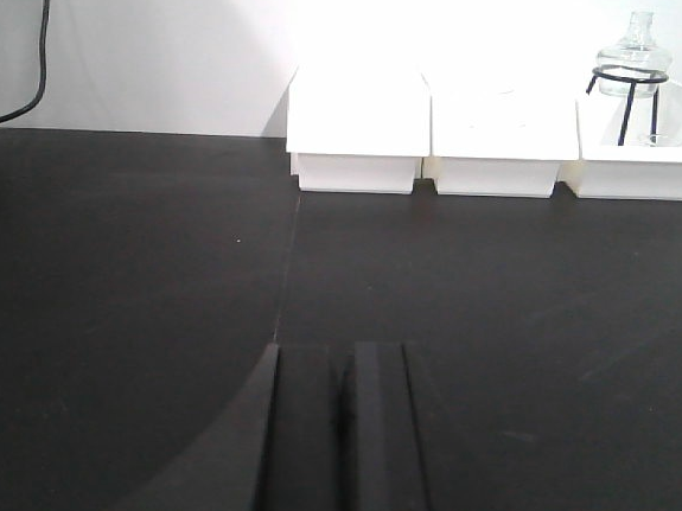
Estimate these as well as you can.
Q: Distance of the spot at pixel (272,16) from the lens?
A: 770 millimeters
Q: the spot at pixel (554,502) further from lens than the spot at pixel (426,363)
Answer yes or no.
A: no
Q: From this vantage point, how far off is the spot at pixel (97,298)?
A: 462 millimeters
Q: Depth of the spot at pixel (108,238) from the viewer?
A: 550 millimeters
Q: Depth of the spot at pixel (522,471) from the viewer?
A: 324 millimeters
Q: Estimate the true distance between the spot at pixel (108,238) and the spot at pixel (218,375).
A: 235 millimeters
